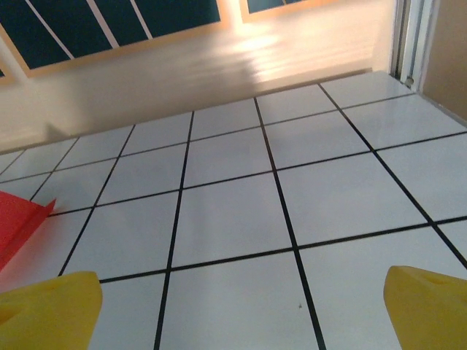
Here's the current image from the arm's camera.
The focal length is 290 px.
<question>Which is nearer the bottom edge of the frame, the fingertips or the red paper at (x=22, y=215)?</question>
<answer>the fingertips</answer>
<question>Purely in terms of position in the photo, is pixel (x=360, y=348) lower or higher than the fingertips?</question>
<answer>lower</answer>
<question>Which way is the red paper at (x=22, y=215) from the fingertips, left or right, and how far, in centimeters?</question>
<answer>left 22.1 cm</answer>
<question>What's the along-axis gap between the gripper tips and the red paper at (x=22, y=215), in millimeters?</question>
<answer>178 mm</answer>
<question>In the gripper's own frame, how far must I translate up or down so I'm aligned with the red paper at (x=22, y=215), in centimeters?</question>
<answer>down 9.4 cm</answer>
